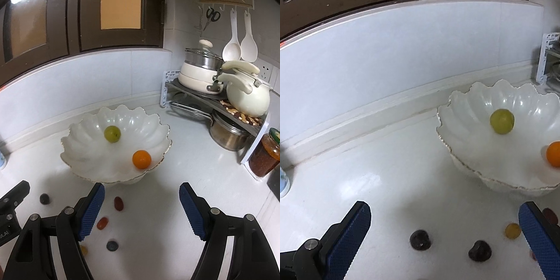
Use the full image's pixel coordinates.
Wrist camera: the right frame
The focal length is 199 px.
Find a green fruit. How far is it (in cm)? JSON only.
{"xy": [502, 121], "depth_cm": 36.6}
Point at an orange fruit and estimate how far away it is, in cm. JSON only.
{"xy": [558, 154], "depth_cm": 29.3}
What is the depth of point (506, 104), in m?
0.41
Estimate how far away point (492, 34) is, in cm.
43.1
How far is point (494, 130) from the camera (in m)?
0.39
